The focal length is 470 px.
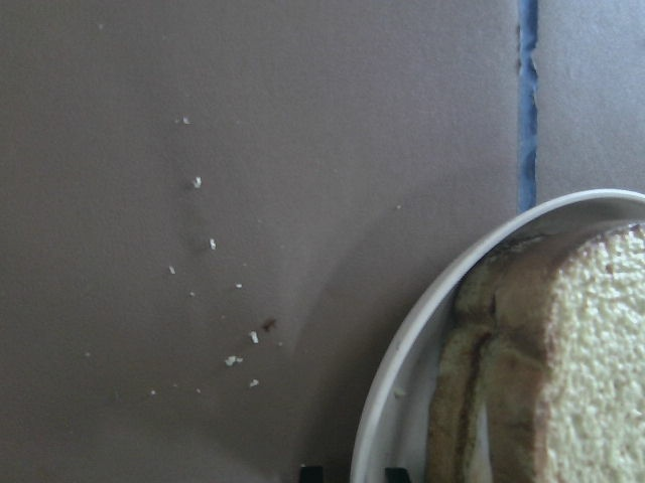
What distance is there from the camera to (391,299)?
17.1 cm

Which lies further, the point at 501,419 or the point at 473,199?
the point at 473,199

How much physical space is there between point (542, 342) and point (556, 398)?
0.016m

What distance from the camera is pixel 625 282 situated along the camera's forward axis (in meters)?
0.141

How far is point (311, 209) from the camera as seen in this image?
0.156m

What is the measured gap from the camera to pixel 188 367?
5.75 inches

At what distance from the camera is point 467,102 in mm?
174

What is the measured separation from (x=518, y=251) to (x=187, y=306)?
10.8 cm

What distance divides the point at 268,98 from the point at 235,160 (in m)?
0.022

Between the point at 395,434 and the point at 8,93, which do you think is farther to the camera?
the point at 395,434

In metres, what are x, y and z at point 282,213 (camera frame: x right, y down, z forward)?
(-0.013, -0.010, 0.152)

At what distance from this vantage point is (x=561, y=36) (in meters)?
0.188

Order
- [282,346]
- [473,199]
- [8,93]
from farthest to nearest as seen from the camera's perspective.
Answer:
1. [473,199]
2. [282,346]
3. [8,93]

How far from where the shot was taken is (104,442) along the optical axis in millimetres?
139

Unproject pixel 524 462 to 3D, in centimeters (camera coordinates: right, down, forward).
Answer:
(5.5, 5.9, 12.7)

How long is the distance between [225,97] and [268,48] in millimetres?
21

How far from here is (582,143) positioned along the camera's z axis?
0.652 ft

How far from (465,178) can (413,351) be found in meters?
0.068

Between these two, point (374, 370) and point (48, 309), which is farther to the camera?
point (374, 370)

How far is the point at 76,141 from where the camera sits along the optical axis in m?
0.128

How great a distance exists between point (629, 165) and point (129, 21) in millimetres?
210

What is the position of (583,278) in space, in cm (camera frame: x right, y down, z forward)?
(7.5, 1.0, 13.5)

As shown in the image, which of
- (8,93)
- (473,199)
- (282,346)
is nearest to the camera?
(8,93)
